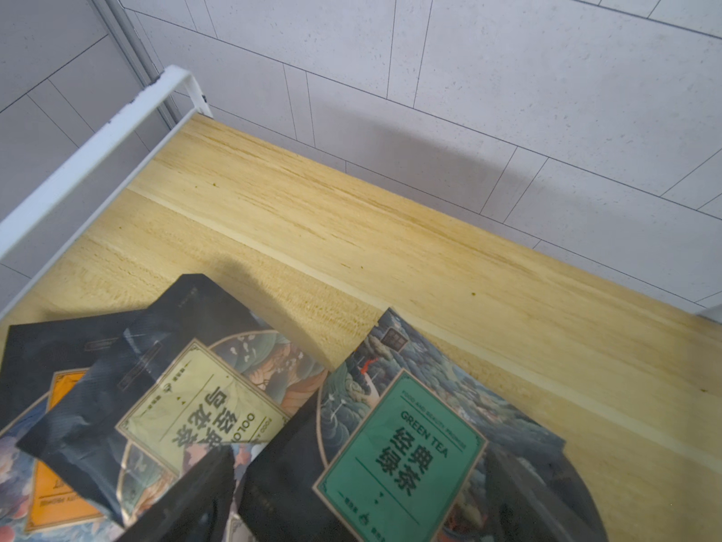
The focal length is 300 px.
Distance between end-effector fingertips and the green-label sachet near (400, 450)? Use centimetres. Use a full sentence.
The green-label sachet near (400, 450) sits 1.7 centimetres from the gripper's fingertips.
